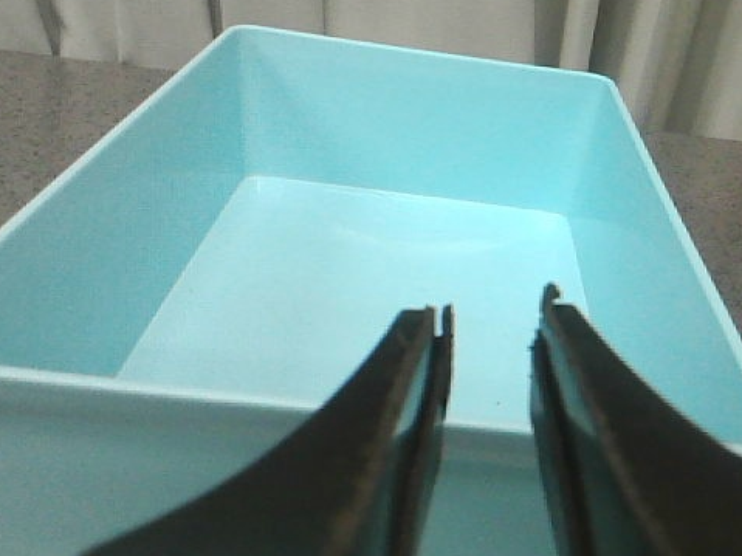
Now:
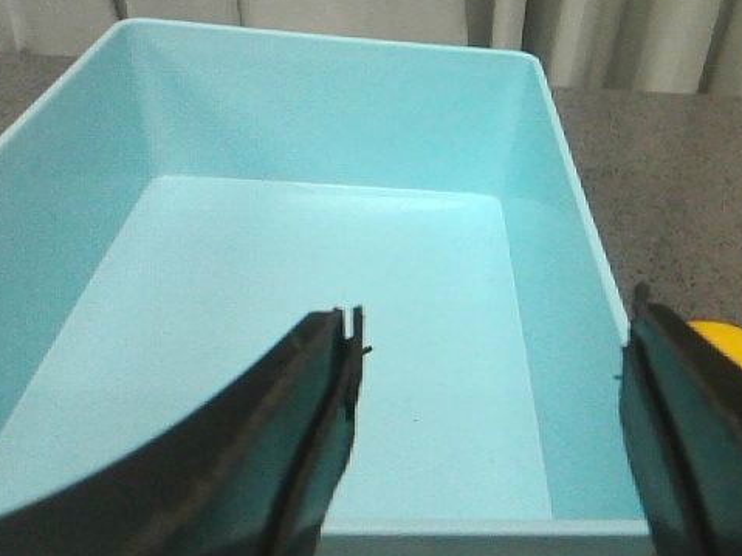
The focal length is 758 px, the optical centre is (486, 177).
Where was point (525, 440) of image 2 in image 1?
hidden
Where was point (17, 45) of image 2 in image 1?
[120, 57]
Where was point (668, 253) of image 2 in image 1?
[729, 281]
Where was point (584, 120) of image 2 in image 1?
hidden
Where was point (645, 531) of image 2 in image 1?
hidden
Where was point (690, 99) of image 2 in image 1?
out of view
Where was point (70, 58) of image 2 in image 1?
[166, 70]
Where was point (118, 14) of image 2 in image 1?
[216, 32]
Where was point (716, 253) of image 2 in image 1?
out of view
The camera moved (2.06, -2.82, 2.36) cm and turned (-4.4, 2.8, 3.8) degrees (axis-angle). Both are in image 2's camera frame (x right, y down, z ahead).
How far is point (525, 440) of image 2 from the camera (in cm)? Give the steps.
In image 1: hidden, so can't triangulate
Depth by eye ≈ 33.3 cm
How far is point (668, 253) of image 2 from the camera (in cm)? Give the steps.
In image 1: (729, 281)
Lens distortion: small
With the camera's turn undone = (729, 281) rotated by (4.4, -2.8, -3.8) degrees = (692, 206)
Disparity in y = 206 - 253 = -47 px
Pixels from centre = 206 - 177 = 29 px
Depth = (focal length * move down - pixels from centre * move ahead) / disparity = (758 * (-2.82) - 29 * 2.36) / (-47) = (-2137.56 - 68.44) / (-47) = -2206 / (-47) = 46.9 cm
